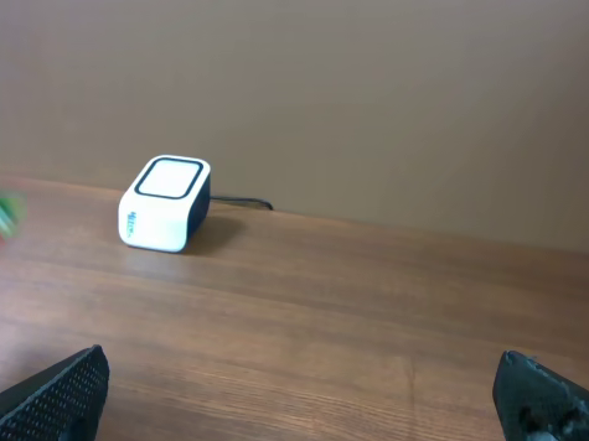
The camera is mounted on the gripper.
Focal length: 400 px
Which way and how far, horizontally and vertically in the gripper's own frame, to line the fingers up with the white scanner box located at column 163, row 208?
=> Go 17 cm to the left and 12 cm down.
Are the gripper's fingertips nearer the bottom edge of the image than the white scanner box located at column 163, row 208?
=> Yes.
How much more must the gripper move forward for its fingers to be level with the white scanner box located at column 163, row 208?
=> 37 cm more.
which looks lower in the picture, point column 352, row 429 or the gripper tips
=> In the picture, point column 352, row 429 appears lower than the gripper tips.
